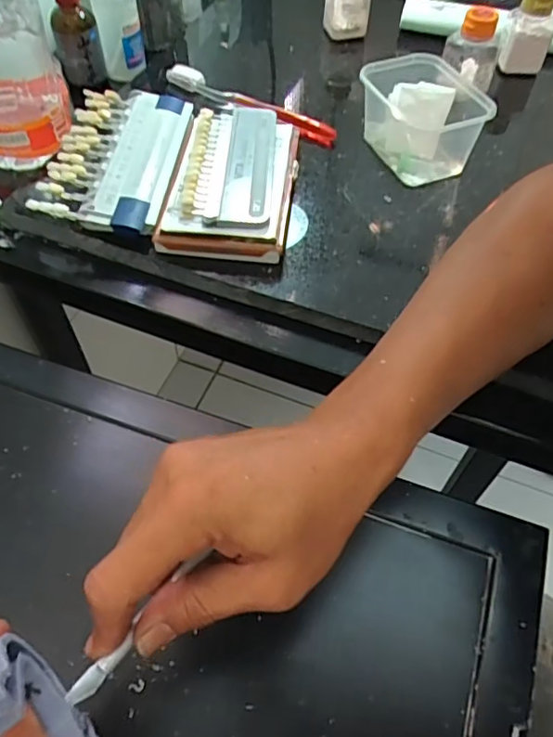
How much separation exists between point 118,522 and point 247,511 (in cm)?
17.7

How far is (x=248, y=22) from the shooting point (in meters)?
0.781

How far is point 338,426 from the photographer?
0.277 metres

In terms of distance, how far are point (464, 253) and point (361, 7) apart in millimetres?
413

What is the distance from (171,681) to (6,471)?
18.4 centimetres

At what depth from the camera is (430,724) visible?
0.319m

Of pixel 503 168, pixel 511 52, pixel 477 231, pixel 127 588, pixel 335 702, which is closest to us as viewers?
pixel 127 588

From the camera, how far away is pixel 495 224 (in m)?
0.351

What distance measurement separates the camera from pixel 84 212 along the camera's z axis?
1.401ft

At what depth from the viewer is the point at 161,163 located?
474 millimetres

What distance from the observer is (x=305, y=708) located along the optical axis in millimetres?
322

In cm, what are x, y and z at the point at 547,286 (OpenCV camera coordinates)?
(15.3, -4.6, 31.9)

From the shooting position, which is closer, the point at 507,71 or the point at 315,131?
the point at 315,131

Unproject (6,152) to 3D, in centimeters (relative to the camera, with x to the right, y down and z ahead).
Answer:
(-23.5, -18.8, 49.4)

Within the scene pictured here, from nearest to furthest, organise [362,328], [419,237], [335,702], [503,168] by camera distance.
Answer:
[335,702] → [362,328] → [419,237] → [503,168]

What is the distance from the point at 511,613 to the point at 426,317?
19.4cm

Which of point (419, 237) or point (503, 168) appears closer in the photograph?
point (419, 237)

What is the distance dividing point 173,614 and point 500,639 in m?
0.212

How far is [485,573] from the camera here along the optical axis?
1.205ft

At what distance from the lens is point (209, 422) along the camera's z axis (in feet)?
1.386

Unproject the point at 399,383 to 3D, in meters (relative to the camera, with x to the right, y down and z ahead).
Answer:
(0.062, 0.008, 0.285)

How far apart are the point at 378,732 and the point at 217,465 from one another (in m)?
0.194

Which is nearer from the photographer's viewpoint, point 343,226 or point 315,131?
point 343,226
